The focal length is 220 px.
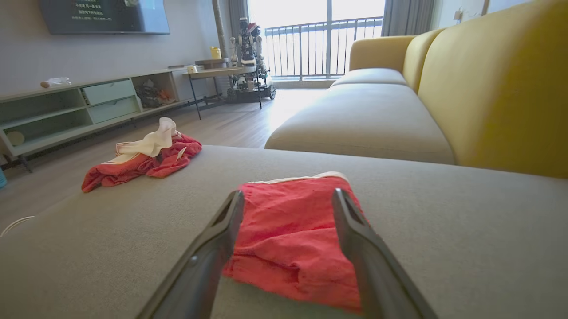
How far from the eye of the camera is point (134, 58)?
7.706ft

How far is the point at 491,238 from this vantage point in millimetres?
242

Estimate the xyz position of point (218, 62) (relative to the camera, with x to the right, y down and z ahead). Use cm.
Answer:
(-89.1, -156.4, 294.8)

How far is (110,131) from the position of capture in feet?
7.469

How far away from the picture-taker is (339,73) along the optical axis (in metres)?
3.780

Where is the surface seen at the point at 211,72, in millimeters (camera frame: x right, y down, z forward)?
(-784, -1126, 2329)

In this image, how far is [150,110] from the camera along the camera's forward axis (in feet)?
7.470

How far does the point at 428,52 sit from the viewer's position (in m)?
1.250

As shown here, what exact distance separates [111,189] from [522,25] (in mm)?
899

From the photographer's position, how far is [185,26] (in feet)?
9.590

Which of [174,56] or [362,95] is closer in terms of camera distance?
[362,95]

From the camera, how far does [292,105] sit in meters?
2.769

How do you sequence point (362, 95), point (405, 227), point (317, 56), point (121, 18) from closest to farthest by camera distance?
point (405, 227) → point (362, 95) → point (121, 18) → point (317, 56)

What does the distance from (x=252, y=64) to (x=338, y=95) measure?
6.859 feet

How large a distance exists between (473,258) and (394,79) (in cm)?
179.9

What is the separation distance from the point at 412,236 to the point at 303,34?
4285mm

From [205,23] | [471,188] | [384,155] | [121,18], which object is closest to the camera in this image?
[471,188]

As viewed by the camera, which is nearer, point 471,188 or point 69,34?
point 471,188

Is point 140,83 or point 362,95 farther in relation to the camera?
point 140,83

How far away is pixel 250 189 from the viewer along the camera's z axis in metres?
0.281

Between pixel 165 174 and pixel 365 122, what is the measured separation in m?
0.620

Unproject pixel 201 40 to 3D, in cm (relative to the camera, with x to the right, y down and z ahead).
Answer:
(-124.3, -204.2, 321.5)

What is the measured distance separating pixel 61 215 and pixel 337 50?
415.5 cm
